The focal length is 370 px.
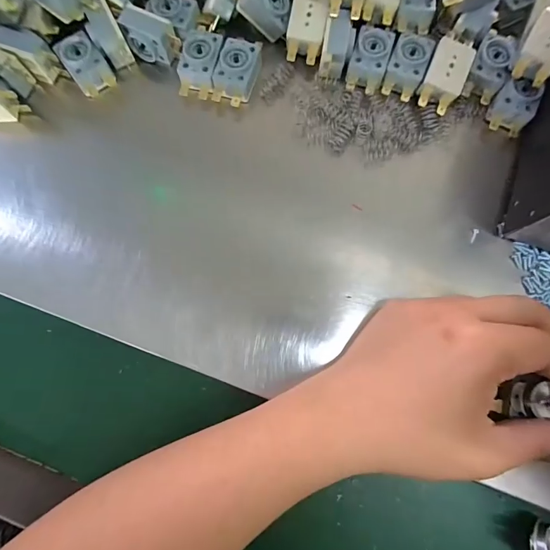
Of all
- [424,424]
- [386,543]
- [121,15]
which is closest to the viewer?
[424,424]

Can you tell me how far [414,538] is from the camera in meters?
0.24

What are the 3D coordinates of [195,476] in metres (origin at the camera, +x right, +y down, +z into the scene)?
(-0.043, 0.109, 0.199)

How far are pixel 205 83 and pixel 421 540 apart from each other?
13.86 inches

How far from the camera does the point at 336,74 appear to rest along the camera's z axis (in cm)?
28.0

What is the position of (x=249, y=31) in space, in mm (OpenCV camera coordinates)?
(-20, -191, 289)

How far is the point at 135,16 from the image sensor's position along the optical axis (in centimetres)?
26.8

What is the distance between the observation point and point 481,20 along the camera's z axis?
0.875 feet

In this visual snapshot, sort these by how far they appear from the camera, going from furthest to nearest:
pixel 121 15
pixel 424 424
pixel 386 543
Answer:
pixel 121 15, pixel 386 543, pixel 424 424

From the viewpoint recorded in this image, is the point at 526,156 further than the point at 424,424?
Yes

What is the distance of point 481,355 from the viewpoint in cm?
16.7

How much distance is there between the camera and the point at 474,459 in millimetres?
177

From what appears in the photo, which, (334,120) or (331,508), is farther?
(334,120)

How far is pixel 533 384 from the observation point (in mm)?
201

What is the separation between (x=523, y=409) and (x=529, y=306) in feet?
0.19

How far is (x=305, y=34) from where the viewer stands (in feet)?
0.89

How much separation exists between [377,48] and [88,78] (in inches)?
8.43

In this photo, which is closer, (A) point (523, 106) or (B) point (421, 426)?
(B) point (421, 426)

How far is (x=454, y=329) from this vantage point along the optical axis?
175 mm

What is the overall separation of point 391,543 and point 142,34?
0.40 metres

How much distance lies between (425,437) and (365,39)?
0.869ft

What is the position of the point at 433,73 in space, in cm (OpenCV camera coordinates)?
(11.2, -14.3, 26.1)

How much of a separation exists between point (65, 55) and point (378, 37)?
22.8 cm
